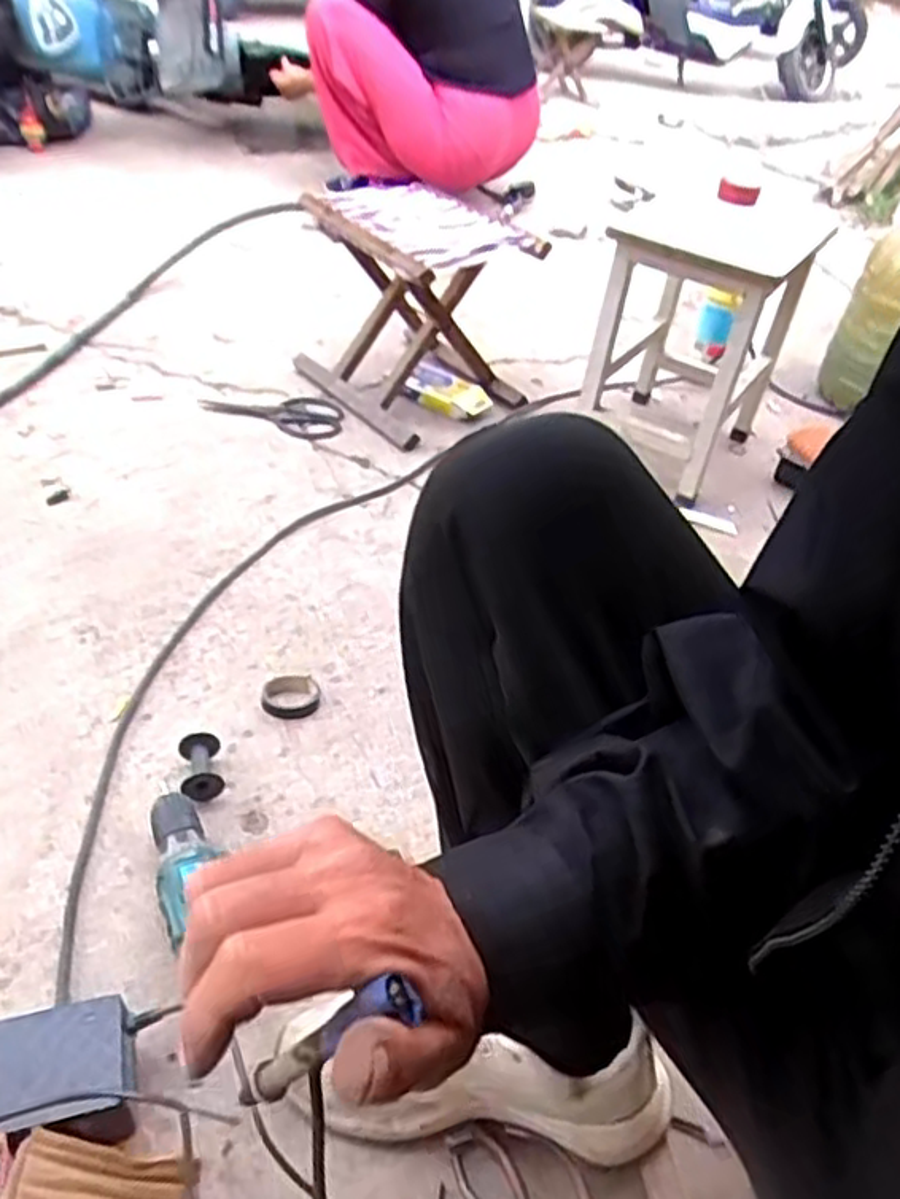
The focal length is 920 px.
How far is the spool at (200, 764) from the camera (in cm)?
85.7
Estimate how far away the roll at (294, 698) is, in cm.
96.0
